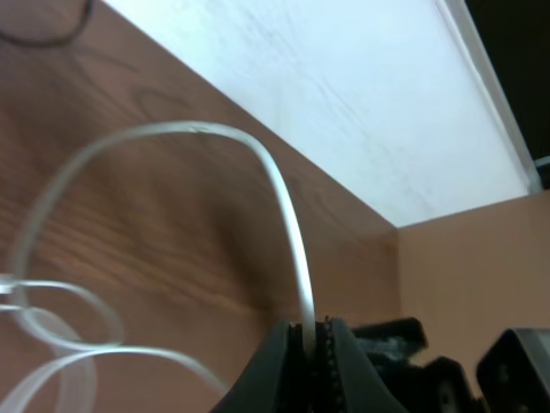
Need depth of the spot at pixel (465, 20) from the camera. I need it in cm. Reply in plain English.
The distance between the lens and the spot at pixel (465, 20) is 50.5 cm.
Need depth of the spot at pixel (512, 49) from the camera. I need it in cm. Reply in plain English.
The distance between the lens and the spot at pixel (512, 49) is 60.6 cm.
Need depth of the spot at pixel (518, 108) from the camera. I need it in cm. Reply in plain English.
The distance between the lens and the spot at pixel (518, 108) is 71.7 cm.
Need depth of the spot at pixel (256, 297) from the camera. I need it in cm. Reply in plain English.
The distance between the lens and the spot at pixel (256, 297) is 58.7 cm.
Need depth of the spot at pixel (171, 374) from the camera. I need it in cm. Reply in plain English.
The distance between the lens and the spot at pixel (171, 374) is 45.4 cm.
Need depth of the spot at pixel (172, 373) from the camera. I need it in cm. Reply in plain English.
The distance between the lens and the spot at pixel (172, 373) is 45.6 cm.
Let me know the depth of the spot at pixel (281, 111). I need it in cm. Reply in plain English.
From the lens, the spot at pixel (281, 111) is about 67.3 cm away.
